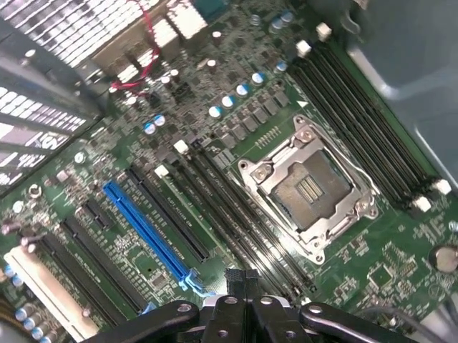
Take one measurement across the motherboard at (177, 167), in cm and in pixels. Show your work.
Physical size ≈ 31.0 cm
Opposite edges: (27, 177), (420, 151)
Size in the image = √((420 - 27)² + (177 - 151)²) = 394 px
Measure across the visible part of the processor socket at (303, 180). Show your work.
Physical size ≈ 8.4 cm
Opposite edges: (276, 148), (346, 230)
Size in the image = √((346 - 276)² + (230 - 148)²) = 108 px
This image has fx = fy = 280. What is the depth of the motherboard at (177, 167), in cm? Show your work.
Distance = focal length · physical size / size in the image = 280 · 31.0 / 394 = 22.0 cm
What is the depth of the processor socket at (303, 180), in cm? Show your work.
Distance = focal length · physical size / size in the image = 280 · 8.4 / 108 = 21.8 cm
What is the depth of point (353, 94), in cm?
22.2
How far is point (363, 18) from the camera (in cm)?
19.1
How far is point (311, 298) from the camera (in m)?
0.214
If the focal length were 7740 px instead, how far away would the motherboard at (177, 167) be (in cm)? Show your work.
Distance = focal length · physical size / size in the image = 7740 · 31.0 / 394 = 609.0 cm
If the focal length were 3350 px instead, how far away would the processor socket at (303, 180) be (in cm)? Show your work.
Distance = focal length · physical size / size in the image = 3350 · 8.4 / 108 = 260.6 cm
